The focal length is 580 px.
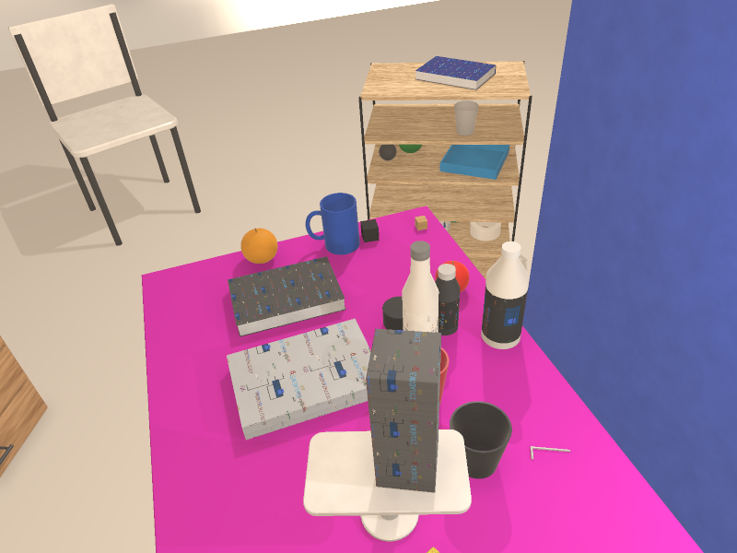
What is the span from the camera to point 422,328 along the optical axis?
3.137 feet

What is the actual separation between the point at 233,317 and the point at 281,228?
148.3 centimetres

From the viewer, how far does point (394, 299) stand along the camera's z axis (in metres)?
1.084

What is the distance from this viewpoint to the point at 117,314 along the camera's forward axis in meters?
2.193

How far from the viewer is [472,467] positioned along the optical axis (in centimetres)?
80.9

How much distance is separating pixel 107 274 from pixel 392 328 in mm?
1748

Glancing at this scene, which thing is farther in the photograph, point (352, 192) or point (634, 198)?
point (352, 192)

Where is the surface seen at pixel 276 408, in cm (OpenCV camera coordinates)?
(-14.5, 20.9, 91.2)

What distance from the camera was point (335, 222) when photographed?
120.9 cm

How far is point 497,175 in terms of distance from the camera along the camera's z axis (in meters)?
1.913

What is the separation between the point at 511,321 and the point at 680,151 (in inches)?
17.36

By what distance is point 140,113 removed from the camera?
2.502m

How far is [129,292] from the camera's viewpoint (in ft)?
7.515

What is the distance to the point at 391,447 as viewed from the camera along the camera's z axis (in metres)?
0.652

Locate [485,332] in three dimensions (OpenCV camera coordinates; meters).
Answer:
(0.207, 0.099, 1.025)

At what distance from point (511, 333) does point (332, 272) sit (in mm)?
381

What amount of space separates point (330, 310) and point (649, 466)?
34.26 inches

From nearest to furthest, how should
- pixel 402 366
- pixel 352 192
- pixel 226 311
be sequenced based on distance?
pixel 402 366 < pixel 226 311 < pixel 352 192

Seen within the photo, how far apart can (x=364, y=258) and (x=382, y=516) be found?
591 millimetres

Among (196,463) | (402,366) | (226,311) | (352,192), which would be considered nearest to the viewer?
(402,366)

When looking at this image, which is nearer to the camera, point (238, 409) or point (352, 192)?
point (238, 409)

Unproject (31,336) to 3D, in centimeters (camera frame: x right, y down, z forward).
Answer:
(-124.3, 22.3, 212.7)
